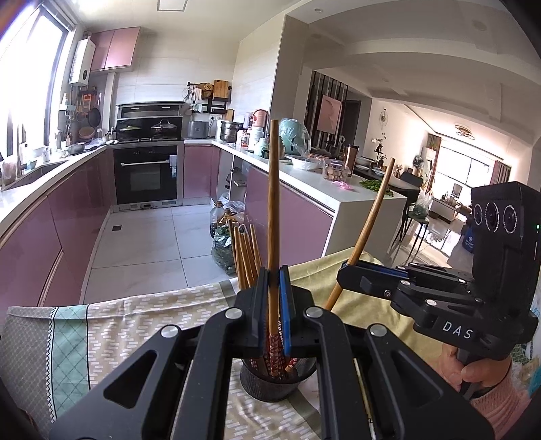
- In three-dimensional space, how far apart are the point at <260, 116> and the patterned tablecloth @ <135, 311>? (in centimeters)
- Approx. 175.5 centimeters.
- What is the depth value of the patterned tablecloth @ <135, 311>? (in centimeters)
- Approx. 27.5 centimeters.
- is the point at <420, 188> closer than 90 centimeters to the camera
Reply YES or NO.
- NO.
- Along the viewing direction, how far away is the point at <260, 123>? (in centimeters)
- Approx. 170.8 centimeters.
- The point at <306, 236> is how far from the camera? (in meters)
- Approx. 0.922 meters.
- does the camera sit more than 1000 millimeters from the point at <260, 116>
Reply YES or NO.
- YES.
